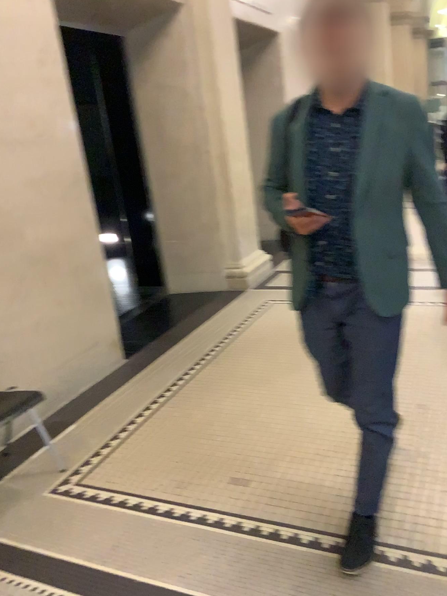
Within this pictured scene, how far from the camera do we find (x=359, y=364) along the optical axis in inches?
73.8

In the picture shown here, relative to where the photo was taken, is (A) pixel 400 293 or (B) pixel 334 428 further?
(B) pixel 334 428

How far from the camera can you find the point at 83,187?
365 cm

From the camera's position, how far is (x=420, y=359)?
3265 mm

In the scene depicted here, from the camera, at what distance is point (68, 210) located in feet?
11.5

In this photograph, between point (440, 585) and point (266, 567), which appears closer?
point (440, 585)

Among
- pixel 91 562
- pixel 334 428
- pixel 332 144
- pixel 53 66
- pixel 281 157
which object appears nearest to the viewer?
pixel 332 144

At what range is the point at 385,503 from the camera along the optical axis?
84.6 inches

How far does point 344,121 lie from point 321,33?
0.28 meters

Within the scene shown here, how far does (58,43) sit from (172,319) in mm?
2369

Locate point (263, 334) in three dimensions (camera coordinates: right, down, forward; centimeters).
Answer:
(31, 28, 420)

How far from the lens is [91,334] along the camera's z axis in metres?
3.74

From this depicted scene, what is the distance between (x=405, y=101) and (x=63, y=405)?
2.71m

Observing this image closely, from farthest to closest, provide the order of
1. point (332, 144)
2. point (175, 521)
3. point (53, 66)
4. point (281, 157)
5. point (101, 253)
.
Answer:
1. point (101, 253)
2. point (53, 66)
3. point (175, 521)
4. point (281, 157)
5. point (332, 144)

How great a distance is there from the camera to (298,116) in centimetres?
181

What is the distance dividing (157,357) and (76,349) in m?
0.65

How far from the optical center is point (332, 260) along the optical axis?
185 centimetres

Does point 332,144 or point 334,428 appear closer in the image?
point 332,144

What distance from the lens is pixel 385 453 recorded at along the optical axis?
1.95 meters

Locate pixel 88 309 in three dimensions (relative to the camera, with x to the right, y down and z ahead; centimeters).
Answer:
(-93, 8, 372)

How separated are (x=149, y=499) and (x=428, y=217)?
166 centimetres

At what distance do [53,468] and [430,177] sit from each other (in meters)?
2.23

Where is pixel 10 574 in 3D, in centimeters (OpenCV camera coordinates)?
(-82, 106, 209)
